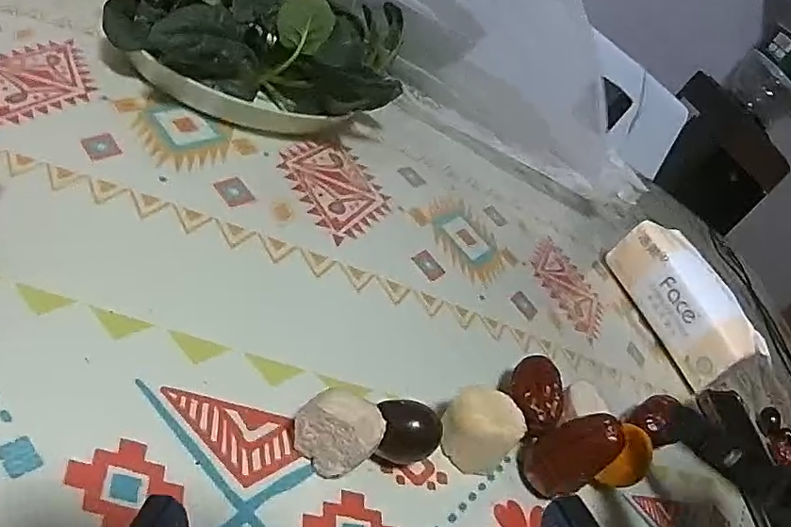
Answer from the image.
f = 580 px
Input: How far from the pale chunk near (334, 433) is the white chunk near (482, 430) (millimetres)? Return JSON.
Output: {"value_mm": 66}
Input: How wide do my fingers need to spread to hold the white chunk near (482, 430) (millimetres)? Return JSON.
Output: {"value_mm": 36}
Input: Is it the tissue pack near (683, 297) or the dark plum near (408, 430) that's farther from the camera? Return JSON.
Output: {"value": "tissue pack"}
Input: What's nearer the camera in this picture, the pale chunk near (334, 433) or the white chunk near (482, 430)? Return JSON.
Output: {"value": "pale chunk"}
